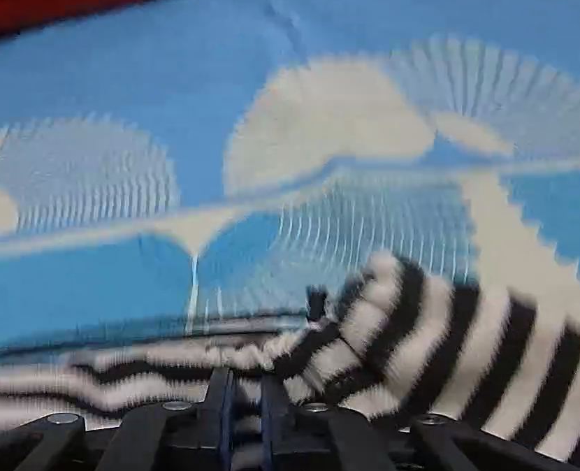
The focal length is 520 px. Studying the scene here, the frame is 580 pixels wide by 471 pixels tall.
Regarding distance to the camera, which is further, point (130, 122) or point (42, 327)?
point (130, 122)

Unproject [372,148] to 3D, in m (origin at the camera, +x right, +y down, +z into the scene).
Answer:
(0.047, -0.049, 0.291)

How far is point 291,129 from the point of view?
315mm

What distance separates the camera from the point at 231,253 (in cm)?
23.8

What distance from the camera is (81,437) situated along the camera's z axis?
8.3 centimetres

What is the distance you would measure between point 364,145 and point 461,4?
29.2cm

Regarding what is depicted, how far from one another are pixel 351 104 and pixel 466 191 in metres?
0.11

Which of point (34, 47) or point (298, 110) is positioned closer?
point (298, 110)

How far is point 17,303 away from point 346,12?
39.5 centimetres

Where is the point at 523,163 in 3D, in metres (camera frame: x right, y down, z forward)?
(0.130, -0.040, 0.268)

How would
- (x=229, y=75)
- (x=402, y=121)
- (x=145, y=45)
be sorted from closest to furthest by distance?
(x=402, y=121) < (x=229, y=75) < (x=145, y=45)

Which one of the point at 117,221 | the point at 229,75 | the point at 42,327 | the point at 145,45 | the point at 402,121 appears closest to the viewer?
the point at 42,327

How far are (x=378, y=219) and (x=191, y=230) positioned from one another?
9.1cm

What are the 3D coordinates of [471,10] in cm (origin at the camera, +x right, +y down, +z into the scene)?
(18.2, -22.4, 46.5)

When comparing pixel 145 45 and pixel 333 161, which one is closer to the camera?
pixel 333 161

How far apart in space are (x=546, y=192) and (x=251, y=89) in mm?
215

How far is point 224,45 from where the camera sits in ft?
1.43

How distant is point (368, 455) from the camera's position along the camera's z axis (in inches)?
3.05

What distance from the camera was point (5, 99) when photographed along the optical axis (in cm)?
42.6

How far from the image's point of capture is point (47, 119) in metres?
0.38

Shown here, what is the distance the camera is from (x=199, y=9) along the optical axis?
0.53 metres

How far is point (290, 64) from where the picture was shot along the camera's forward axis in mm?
389

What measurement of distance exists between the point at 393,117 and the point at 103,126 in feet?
0.66
